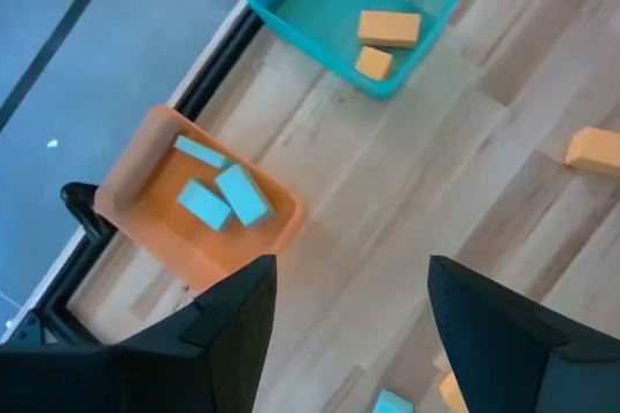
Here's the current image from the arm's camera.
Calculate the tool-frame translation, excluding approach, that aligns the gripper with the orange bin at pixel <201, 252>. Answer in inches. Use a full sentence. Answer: To line the gripper up with the orange bin at pixel <201, 252> in its own frame, it should move 5.9 inches to the left and 5.2 inches down.
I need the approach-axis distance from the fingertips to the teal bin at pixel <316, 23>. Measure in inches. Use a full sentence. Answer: The fingertips would draw level with the teal bin at pixel <316, 23> after a forward move of 14.2 inches.
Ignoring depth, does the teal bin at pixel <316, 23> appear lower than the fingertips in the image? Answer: No.
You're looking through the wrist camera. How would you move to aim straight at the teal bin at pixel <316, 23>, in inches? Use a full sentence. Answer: To face the teal bin at pixel <316, 23> head-on, the hand should translate 0.8 inches to the left and 4.3 inches up.
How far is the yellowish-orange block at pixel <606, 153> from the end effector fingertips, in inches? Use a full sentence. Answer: Right now, the yellowish-orange block at pixel <606, 153> is 12.8 inches from the gripper tips.
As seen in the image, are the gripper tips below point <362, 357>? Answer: No.
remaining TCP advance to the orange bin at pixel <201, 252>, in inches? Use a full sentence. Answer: The approach depth from the fingertips to the orange bin at pixel <201, 252> is about 10.9 inches.
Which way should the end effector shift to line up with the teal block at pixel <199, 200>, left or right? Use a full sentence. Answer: Horizontally, the teal block at pixel <199, 200> is offset from the gripper to the left.
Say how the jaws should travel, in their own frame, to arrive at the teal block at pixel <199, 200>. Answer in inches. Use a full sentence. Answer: In the end effector's own frame, reaching the teal block at pixel <199, 200> takes a move of 5.8 inches to the left, 2.8 inches down and 11.2 inches forward.
